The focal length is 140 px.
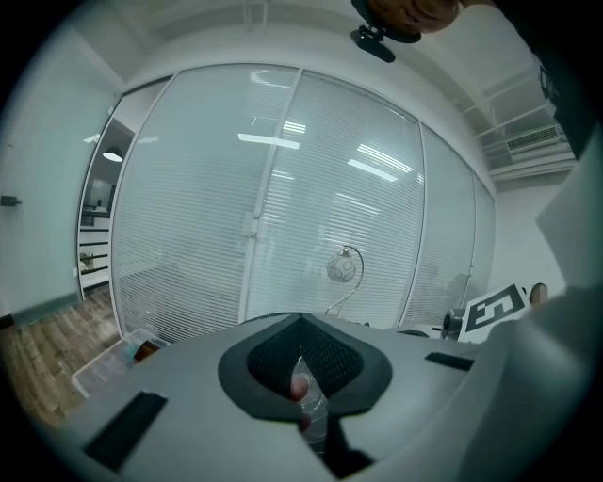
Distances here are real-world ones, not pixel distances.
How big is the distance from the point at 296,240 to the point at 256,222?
9.01 inches

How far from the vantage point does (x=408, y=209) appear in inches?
32.91

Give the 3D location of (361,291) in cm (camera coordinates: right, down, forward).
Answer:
(37.3, 30.8, 81.2)

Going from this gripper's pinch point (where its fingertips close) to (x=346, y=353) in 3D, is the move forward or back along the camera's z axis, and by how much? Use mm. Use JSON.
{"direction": "back", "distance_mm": 50}

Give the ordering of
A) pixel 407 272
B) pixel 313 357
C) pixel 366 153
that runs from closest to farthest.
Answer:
pixel 313 357 < pixel 366 153 < pixel 407 272

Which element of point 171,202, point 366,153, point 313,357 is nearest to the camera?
point 313,357

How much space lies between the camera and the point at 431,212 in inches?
33.67

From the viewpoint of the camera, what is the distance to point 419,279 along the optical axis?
0.853 metres

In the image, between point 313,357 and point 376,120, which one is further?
point 376,120

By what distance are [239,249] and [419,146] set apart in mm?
1564

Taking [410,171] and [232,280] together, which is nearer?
[232,280]

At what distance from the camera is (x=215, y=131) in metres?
0.665

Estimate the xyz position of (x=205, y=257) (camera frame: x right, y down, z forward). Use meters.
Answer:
(-0.523, 0.087, 0.696)

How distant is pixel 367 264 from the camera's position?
81.1 cm

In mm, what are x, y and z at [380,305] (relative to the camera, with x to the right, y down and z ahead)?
(532, 429, 835)

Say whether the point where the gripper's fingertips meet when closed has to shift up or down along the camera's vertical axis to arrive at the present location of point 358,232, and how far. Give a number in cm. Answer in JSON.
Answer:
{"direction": "up", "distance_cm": 10.5}

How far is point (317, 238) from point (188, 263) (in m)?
0.744

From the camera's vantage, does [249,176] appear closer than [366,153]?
Yes

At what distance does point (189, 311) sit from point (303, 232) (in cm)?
85.0

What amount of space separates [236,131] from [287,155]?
0.360 meters

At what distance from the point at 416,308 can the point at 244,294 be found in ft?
4.078

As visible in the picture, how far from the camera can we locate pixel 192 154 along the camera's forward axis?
65.6 centimetres

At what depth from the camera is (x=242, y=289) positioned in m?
0.724

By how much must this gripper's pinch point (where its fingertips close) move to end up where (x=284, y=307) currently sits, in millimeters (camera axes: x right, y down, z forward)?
(-104, 321, 653)

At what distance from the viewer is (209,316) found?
2.324 feet

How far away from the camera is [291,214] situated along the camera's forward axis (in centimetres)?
74.6

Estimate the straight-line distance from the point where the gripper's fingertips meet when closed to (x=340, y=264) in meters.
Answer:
0.502
